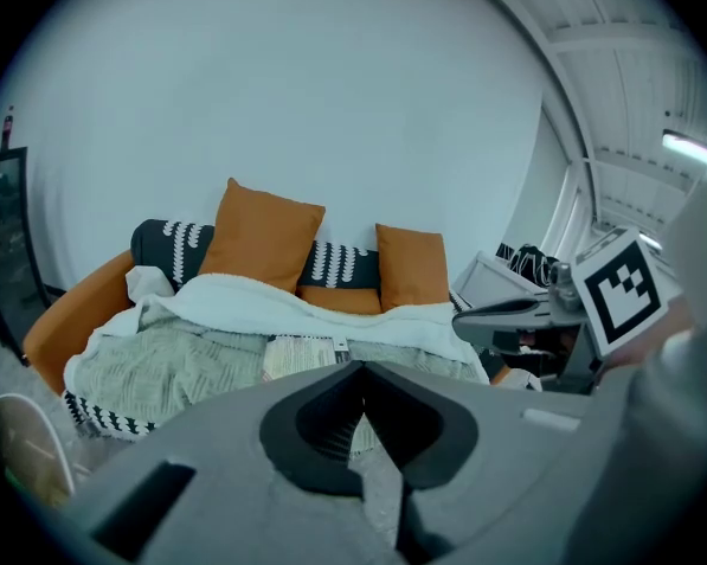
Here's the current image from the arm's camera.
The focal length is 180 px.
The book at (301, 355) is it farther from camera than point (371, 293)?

Nope

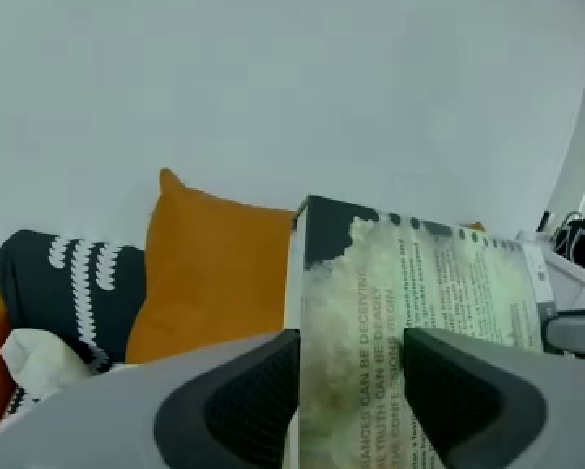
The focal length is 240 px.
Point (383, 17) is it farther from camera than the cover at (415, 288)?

Yep

